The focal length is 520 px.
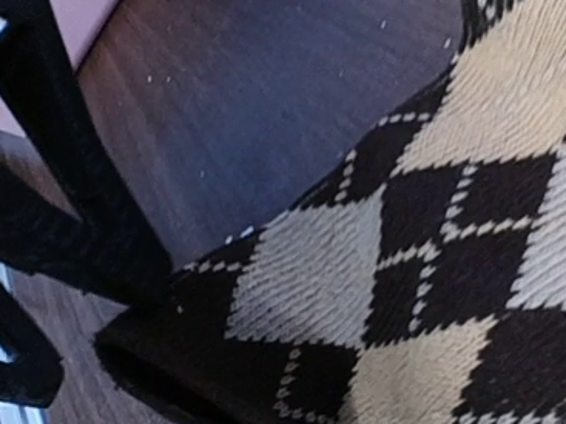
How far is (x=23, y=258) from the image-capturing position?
84 mm

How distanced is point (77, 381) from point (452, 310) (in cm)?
15.1

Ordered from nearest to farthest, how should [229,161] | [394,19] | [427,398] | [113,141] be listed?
[427,398] → [394,19] → [229,161] → [113,141]

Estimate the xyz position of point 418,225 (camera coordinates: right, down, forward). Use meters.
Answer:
(0.027, 0.003, 0.100)

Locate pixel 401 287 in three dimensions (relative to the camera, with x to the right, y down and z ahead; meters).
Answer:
(0.023, 0.015, 0.099)

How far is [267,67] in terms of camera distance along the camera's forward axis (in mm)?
162

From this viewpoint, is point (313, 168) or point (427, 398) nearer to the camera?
point (427, 398)

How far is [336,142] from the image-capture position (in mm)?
133

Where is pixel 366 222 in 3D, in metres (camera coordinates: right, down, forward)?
(0.018, 0.002, 0.111)

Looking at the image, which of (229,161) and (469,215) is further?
(229,161)

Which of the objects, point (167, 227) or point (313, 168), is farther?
point (167, 227)

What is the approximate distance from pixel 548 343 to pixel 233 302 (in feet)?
0.232

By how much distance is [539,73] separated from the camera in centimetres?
9.0

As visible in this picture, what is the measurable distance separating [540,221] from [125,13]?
0.242 meters

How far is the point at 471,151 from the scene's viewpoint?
99mm

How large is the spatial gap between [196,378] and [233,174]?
64 mm

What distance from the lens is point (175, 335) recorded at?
0.119 metres

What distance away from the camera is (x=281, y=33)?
16.3cm

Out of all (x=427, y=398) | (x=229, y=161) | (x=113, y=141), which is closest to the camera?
(x=427, y=398)

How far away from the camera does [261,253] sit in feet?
0.409

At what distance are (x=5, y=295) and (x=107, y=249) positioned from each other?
0.064 m

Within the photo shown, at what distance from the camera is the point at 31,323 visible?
0.138m

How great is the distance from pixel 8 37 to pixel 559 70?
4.32 inches
